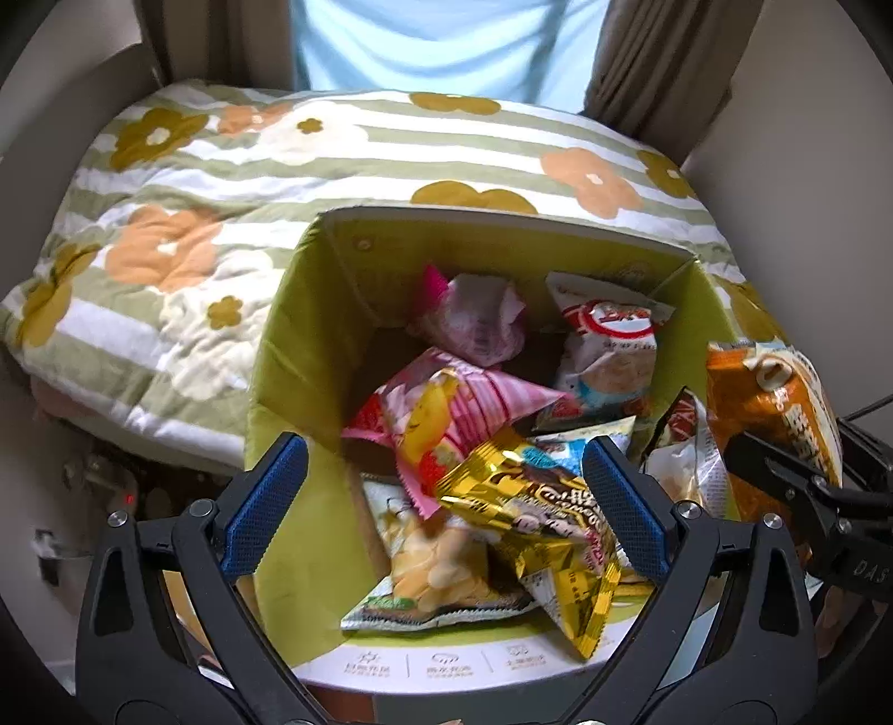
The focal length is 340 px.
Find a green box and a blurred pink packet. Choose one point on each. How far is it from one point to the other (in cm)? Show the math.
Green box: pixel (289, 357), depth ≈ 17.9 cm
Blurred pink packet: pixel (475, 321), depth ≈ 22.8 cm
Difference in the image plane ≈ 10.9 cm
Depth difference = 22.8 − 17.9 = 4.9 cm
Straight-line distance = √(difference in the image plane² + depth difference²) = √(10.9² + 4.9²) = 12.0 cm
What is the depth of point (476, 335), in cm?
22.8
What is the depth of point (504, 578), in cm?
16.4
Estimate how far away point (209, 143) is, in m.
0.649
